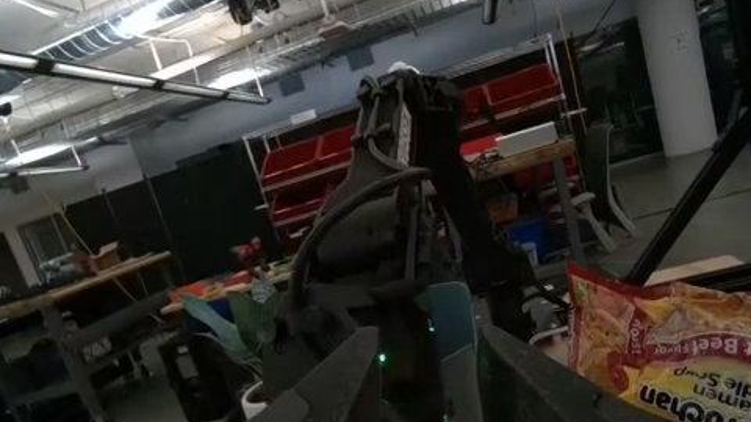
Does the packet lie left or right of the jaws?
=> Right.
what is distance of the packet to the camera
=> ~29.9 centimetres.
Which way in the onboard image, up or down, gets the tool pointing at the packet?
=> Down.
